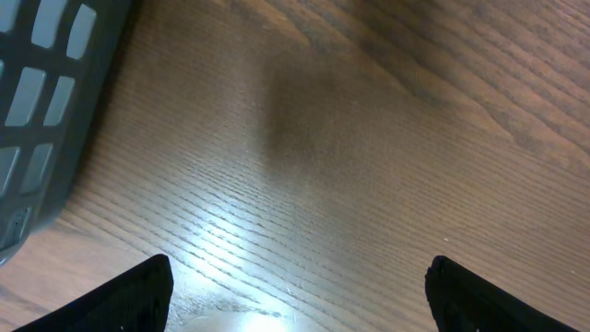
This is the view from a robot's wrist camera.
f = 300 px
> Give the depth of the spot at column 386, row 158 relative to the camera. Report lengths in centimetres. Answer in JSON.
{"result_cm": 20.9}
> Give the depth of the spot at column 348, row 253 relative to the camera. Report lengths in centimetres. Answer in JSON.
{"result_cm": 21.4}
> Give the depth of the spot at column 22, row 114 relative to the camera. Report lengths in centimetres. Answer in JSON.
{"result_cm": 12.6}
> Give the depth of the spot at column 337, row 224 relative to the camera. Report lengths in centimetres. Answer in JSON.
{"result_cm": 21.2}
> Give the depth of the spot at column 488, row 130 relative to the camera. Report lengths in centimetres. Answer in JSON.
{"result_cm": 21.0}
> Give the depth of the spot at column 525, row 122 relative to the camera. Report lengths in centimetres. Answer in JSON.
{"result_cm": 21.0}
